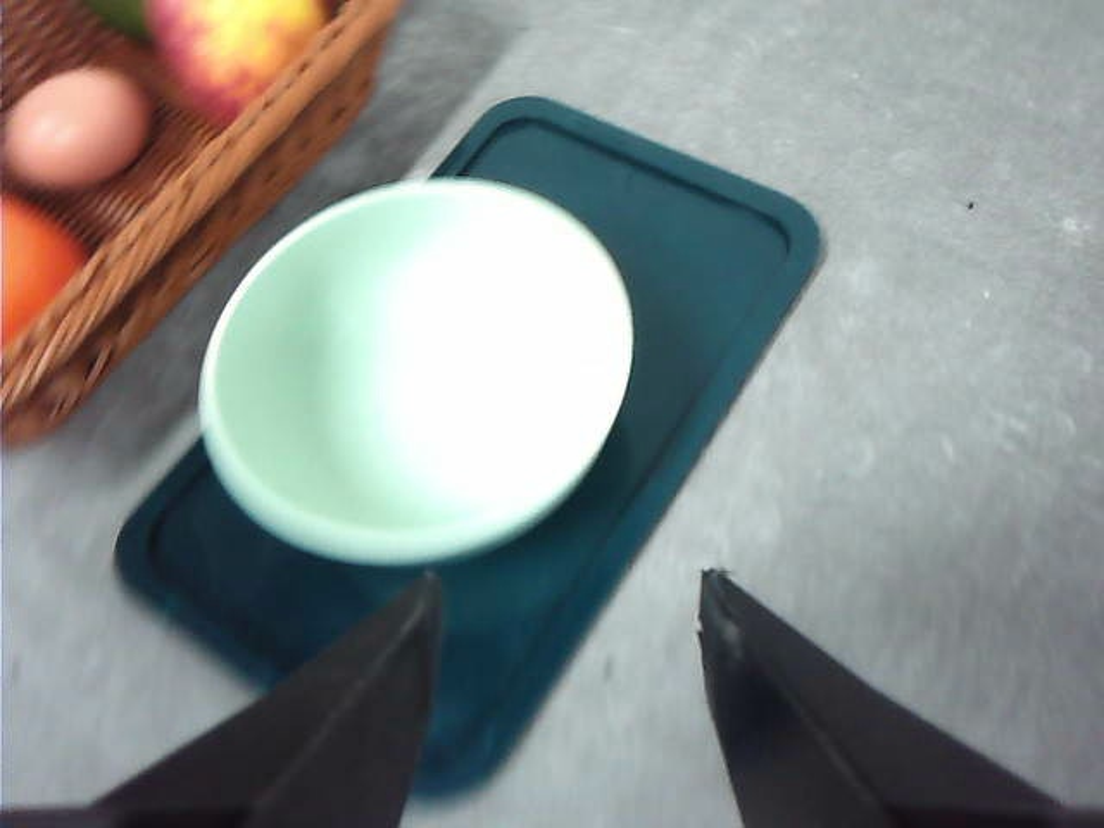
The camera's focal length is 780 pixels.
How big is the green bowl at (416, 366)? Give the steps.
Physical size: about 13.1 cm
Opposite edges: (202, 372), (628, 372)
Size in pixels = 628 - 202 = 426 px
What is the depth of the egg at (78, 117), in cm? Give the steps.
Physical size: about 4.9 cm
Opposite edges: (78, 69), (78, 187)
Size in pixels = 187 - 69 = 118 px
Distance = focal length * physical size / size in pixels = 780 * 4.9 / 118 = 32.4 cm
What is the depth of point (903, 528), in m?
0.27
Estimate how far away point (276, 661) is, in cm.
26.2
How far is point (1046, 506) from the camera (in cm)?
26.9
